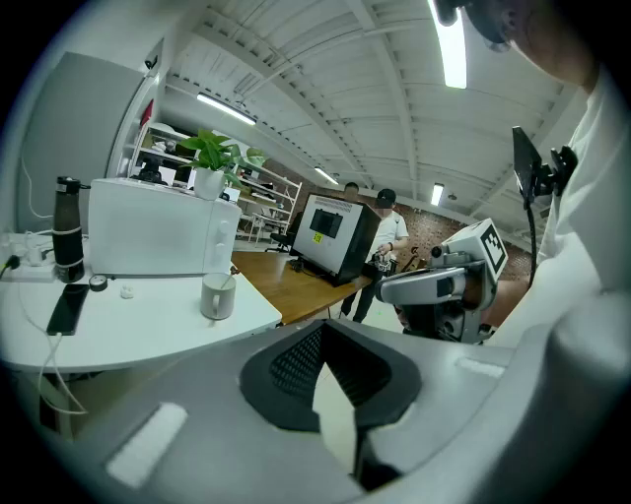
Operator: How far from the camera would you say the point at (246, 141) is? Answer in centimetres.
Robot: 322.1 cm or so.
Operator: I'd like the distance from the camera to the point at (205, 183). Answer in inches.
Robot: Close to 13.3 in.
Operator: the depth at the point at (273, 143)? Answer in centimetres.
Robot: 357.2 cm, roughly.
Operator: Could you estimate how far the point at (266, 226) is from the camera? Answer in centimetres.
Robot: About 365.5 cm.
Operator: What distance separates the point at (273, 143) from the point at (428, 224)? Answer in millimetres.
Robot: That's roughly 5024 mm.
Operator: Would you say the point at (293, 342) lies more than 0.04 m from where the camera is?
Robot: Yes
